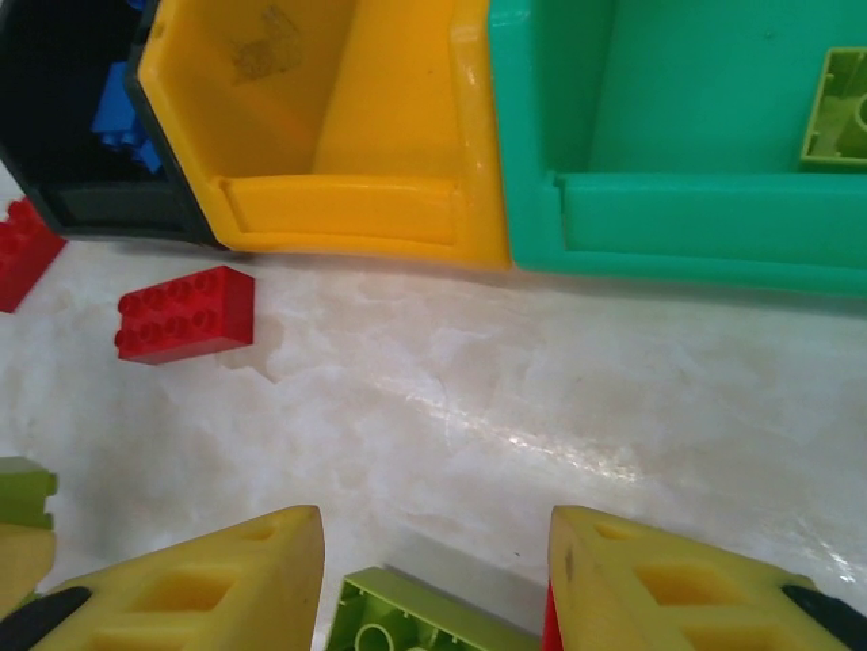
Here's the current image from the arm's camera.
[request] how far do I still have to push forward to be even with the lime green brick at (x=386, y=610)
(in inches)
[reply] 1.6 in
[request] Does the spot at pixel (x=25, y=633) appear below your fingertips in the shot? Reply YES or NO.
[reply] YES
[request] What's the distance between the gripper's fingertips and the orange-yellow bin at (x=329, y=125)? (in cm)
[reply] 19.8 cm
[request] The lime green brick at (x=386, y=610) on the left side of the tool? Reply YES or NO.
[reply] YES
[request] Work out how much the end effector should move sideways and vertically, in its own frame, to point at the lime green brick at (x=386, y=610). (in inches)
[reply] 0.6 in to the left, then 3.0 in down
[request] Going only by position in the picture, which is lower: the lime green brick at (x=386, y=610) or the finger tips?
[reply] the lime green brick at (x=386, y=610)
